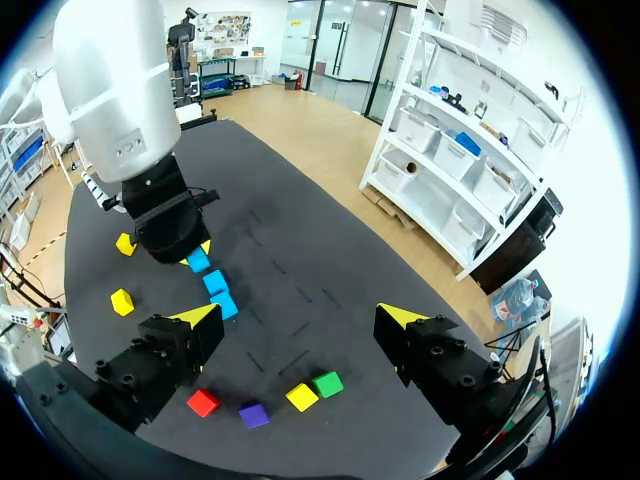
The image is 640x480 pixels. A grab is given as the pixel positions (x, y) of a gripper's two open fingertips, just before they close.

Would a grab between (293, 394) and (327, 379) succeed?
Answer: No

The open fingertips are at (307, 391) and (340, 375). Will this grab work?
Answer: Yes

